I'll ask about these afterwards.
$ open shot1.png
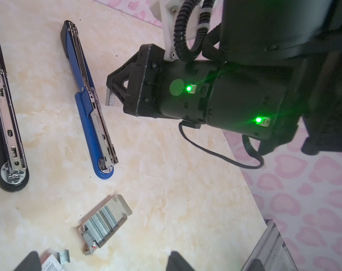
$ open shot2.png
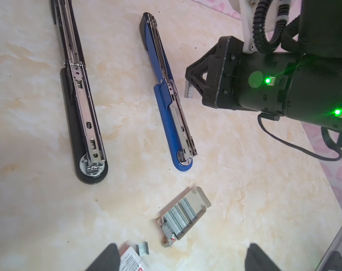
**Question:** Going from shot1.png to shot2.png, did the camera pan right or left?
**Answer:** Left

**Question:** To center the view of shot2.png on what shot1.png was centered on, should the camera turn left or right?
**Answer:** Right

